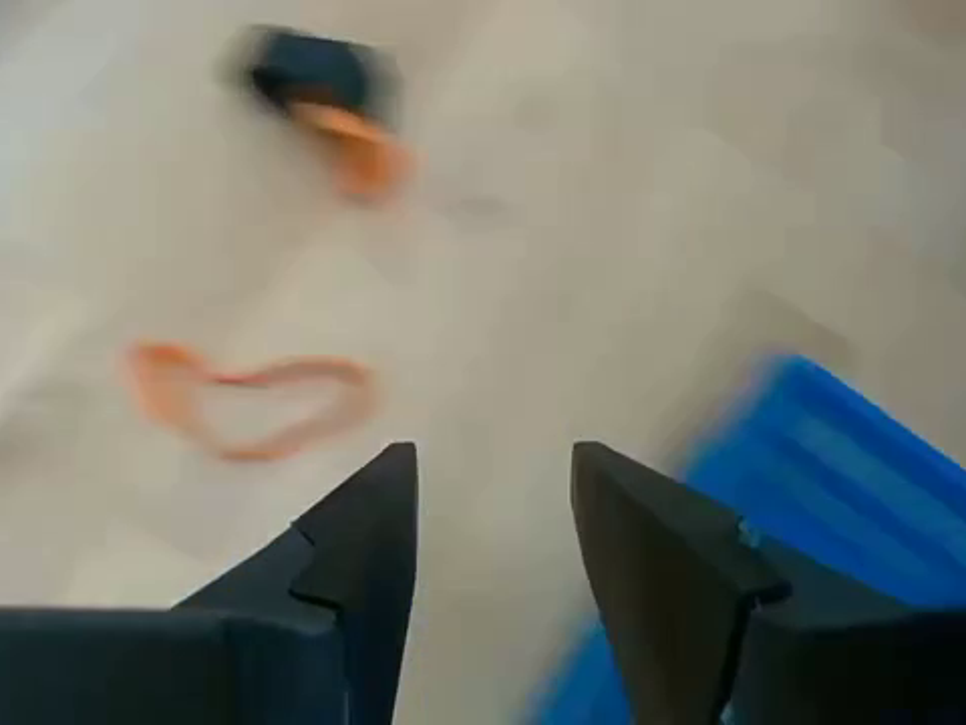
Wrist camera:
Q1. By how much should the gripper move forward to bring its tips level with the blue basket located at (838, 484)?
A1. 7.6 cm

Q2. Relative to the TCP, is the blue basket located at (838, 484) off to the right? (Y/N)
A2. Y

Q3. Camera frame question: should the TCP go up or down to point at the blue basket located at (838, 484)?
A3. down

